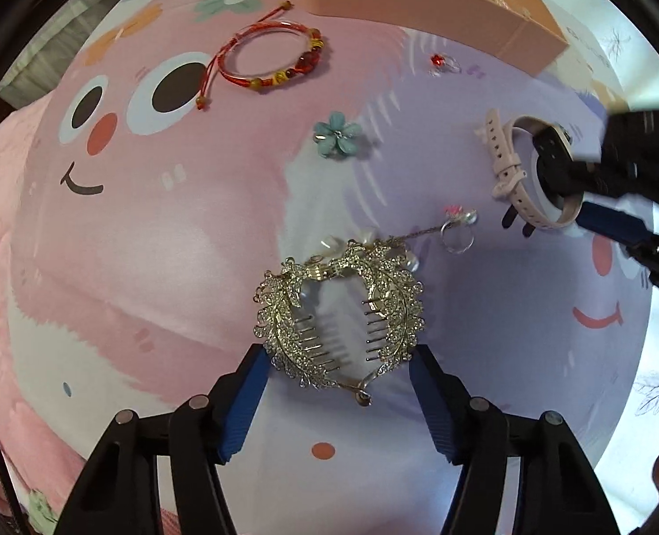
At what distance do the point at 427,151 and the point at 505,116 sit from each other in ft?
0.219

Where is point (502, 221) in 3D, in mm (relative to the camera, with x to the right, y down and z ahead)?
(90, -25, 121)

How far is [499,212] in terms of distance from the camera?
0.121 meters

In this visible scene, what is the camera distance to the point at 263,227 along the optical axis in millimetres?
123

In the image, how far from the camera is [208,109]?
0.408 ft

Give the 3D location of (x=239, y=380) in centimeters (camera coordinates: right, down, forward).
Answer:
(-3.2, 4.0, 8.7)

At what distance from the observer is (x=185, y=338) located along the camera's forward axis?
0.405 ft

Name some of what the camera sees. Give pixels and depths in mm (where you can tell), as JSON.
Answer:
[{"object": "red cord bracelet", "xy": [271, 60]}, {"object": "blue flower clip", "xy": [337, 133], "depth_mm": 111}, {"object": "small ring", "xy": [456, 237]}, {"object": "rhinestone hair comb", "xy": [337, 316], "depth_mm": 122}, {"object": "cartoon-printed mat", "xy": [159, 255], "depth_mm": 124}]

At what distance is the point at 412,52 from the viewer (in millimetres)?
123

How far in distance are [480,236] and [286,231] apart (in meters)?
0.095

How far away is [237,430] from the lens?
0.073 meters

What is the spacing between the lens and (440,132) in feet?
0.400

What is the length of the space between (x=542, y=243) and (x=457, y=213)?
60 mm

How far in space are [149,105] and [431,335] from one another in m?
0.216

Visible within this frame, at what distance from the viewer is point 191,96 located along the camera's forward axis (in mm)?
125
